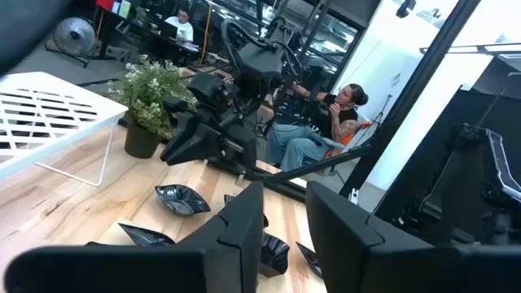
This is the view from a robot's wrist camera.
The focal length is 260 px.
Query: How far the fingers are from the white lattice tray at (53,112) in cm?
Result: 36.8
